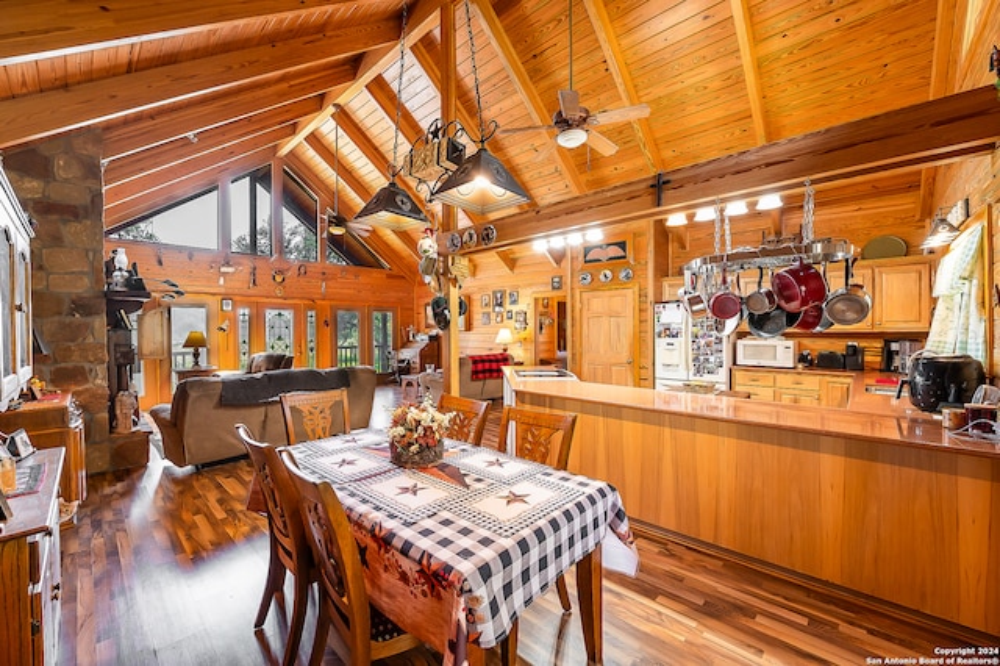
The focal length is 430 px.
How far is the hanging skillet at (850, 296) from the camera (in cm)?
253.1
